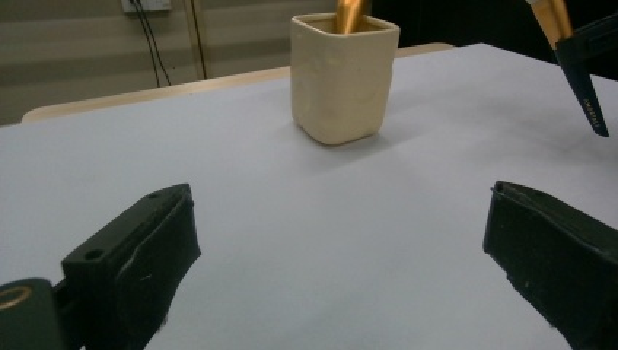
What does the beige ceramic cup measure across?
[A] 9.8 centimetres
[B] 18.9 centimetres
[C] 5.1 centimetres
[A] 9.8 centimetres
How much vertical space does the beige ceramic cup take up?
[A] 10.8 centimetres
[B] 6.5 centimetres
[A] 10.8 centimetres
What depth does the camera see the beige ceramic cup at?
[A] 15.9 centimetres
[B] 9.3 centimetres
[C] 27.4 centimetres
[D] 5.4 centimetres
[C] 27.4 centimetres
